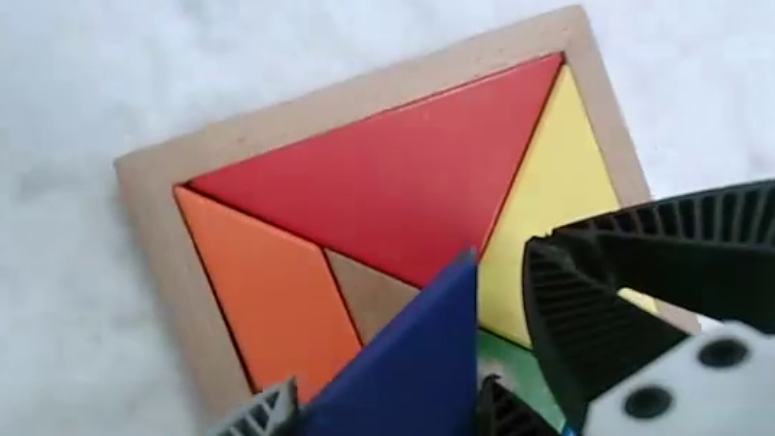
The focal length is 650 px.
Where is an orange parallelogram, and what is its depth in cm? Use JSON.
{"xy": [267, 290], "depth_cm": 15.0}
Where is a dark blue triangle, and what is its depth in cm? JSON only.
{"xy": [400, 419], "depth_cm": 11.9}
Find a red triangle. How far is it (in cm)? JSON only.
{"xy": [400, 188], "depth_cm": 15.6}
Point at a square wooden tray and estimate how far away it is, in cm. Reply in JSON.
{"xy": [328, 109], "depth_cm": 15.5}
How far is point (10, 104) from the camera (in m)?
0.149
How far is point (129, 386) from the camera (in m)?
0.150
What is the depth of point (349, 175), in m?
0.154
